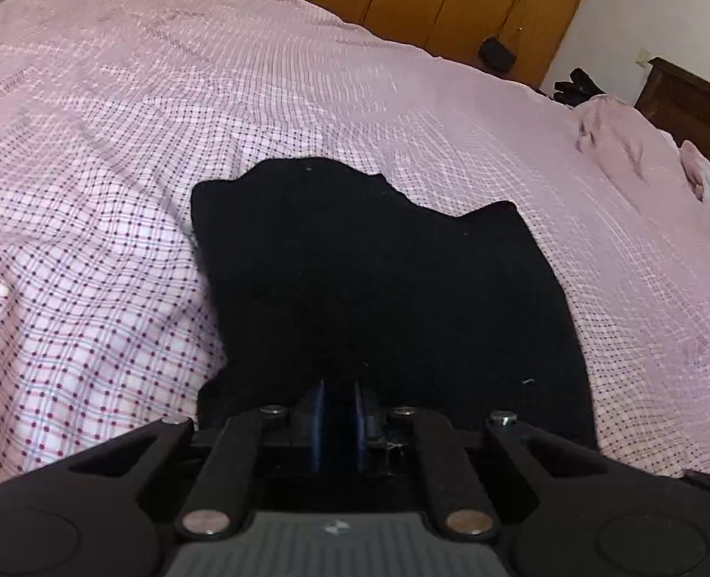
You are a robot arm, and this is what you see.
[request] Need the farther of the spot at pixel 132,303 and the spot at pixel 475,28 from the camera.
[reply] spot at pixel 475,28
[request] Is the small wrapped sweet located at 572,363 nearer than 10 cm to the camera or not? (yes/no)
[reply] not found
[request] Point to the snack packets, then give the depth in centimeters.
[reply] not in view
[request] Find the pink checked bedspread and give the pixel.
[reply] 42,245
